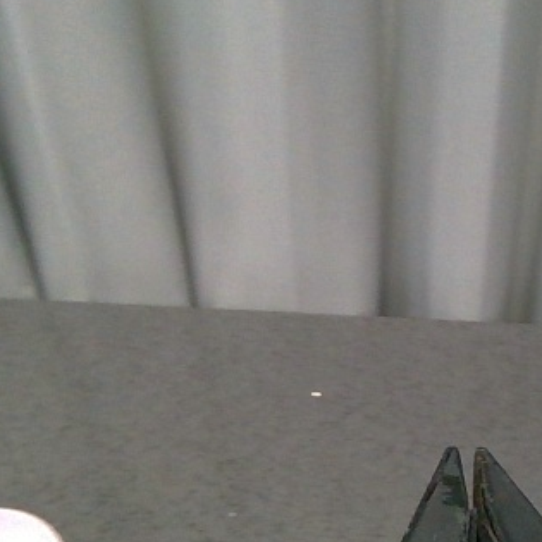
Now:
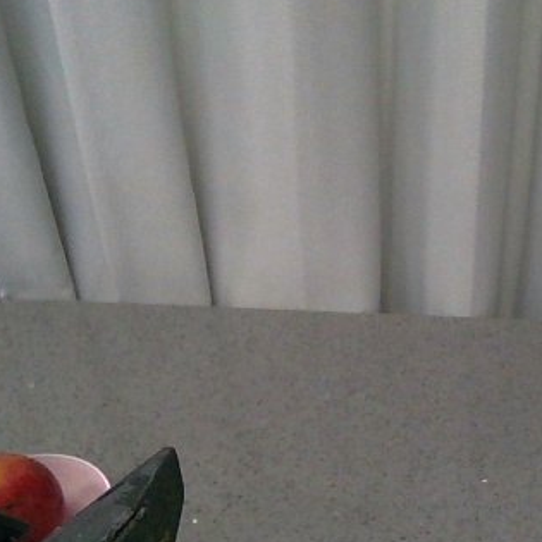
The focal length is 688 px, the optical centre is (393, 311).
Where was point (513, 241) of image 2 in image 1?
[527, 238]
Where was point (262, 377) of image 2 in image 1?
[247, 394]
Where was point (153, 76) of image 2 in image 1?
[120, 48]
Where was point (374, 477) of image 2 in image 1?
[375, 518]
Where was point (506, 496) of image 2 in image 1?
out of view
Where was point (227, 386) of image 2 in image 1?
[208, 404]
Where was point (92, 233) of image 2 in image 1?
[55, 225]
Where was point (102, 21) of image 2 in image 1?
out of view
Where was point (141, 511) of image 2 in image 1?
on the gripper
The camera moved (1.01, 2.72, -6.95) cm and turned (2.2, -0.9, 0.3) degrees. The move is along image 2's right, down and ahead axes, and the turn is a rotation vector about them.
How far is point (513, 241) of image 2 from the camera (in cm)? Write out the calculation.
Same point in image 1: (527, 238)
Lens distortion: small
Without the rotation = (527, 238) rotated by (-2.2, 0.9, -0.3) degrees = (537, 264)
Shift in x = 537 - 513 = 24 px
Pixels from centre = 537 - 393 = 144 px
Depth = (focal length · move right - pixels from centre · move ahead) / shift = (688 · 1.01 - 144 · (-6.95)) / 24 = (694.88 - (-1000.8)) / 24 = 1695.68 / 24 = 70.7 cm
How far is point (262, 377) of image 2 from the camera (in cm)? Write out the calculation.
Same point in image 1: (247, 394)
Lens distortion: small
Without the rotation = (247, 394) rotated by (-2.2, 0.9, -0.3) degrees = (258, 421)
Shift in y = 421 - 377 = 44 px
Pixels from centre = 421 - 311 = 110 px
Depth = (focal length · move down - pixels from centre · move ahead) / shift = (688 · 2.72 - 110 · (-6.95)) / 44 = (1871.36 - (-764.5)) / 44 = 2635.86 / 44 = 59.9 cm
